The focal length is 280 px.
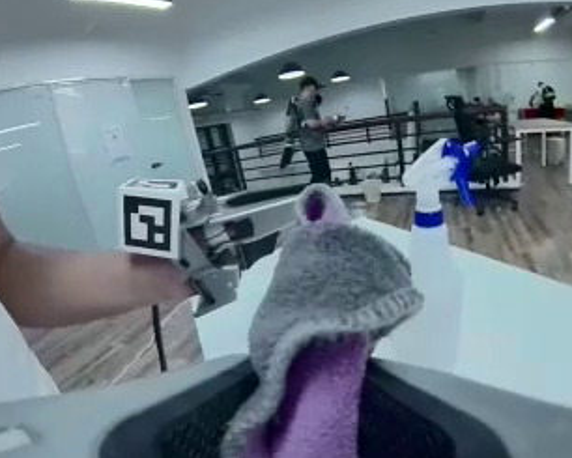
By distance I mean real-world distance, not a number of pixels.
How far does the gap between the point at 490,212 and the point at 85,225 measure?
14.939 ft

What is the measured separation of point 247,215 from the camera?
283 mm

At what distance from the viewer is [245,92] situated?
17.096ft

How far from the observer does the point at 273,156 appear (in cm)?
483.2

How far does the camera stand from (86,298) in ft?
0.949

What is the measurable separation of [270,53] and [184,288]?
3910mm

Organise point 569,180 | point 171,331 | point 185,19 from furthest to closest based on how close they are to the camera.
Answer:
point 185,19 > point 569,180 > point 171,331

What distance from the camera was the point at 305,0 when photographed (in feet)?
9.435

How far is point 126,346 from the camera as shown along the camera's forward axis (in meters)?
1.744

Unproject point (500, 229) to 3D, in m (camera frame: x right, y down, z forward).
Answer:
(1.834, 0.018, 2.045)

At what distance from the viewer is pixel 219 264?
311mm

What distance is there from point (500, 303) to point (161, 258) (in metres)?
0.537

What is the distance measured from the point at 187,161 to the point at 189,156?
0.104 metres

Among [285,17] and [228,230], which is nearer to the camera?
[228,230]

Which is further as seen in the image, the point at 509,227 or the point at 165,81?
the point at 165,81

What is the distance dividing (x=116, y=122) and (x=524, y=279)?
4.371 m

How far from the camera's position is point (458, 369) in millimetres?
333

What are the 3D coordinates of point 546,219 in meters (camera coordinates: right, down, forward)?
(2.316, -0.057, 1.928)

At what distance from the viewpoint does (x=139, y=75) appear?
362.2 centimetres

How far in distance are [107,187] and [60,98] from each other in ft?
4.126

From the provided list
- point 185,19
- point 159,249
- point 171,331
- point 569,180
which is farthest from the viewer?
point 185,19

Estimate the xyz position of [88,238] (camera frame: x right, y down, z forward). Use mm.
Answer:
(-2454, 136, 3192)
